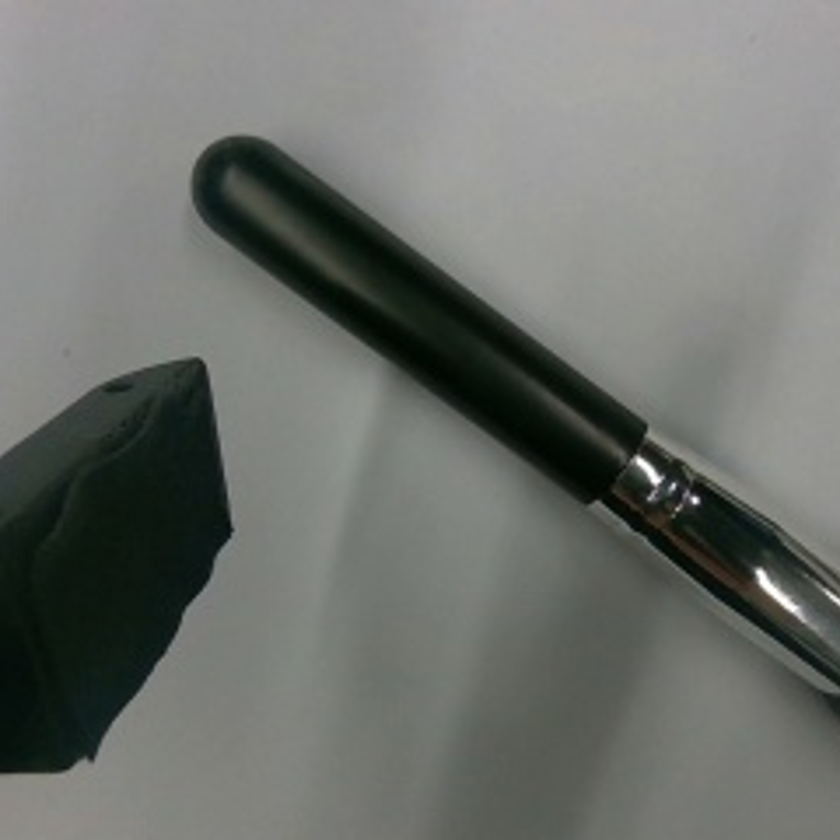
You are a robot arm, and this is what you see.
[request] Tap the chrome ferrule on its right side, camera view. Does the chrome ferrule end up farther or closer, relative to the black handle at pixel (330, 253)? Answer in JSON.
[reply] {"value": "closer"}
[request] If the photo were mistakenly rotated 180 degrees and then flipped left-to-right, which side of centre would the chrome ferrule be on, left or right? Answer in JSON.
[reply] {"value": "right"}
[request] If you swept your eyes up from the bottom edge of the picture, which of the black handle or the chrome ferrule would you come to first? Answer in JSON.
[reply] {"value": "the chrome ferrule"}
